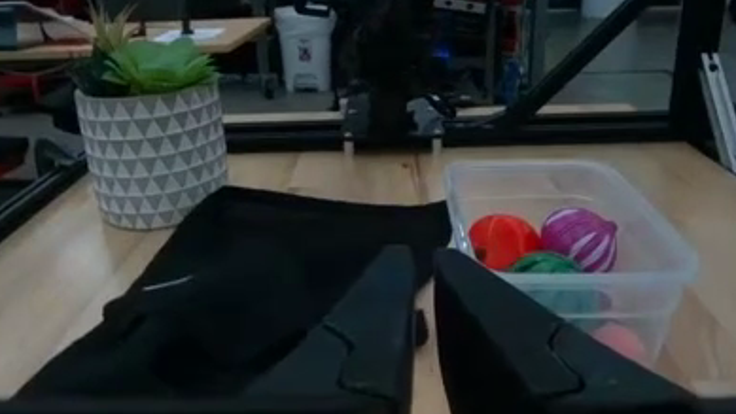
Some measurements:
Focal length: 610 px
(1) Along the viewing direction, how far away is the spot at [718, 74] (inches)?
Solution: about 27.6 inches
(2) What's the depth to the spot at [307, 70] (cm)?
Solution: about 394.6 centimeters
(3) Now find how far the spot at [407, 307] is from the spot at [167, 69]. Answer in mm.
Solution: about 537 millimeters
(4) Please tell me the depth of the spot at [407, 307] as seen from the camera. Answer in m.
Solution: about 0.083 meters
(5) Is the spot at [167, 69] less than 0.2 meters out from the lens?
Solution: no
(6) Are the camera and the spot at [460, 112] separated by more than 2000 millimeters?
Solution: no
